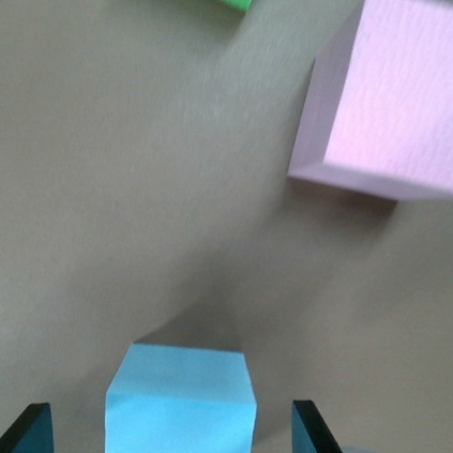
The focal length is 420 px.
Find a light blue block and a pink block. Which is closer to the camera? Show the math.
Light blue block: pixel (181, 404), depth ≈ 16.3 cm
Pink block: pixel (414, 79), depth ≈ 14.1 cm
Comparison: 14.1 < 16.3
Answer: pink block
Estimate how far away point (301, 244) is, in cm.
21.0
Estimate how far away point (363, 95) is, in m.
0.142
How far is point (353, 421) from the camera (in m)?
0.223
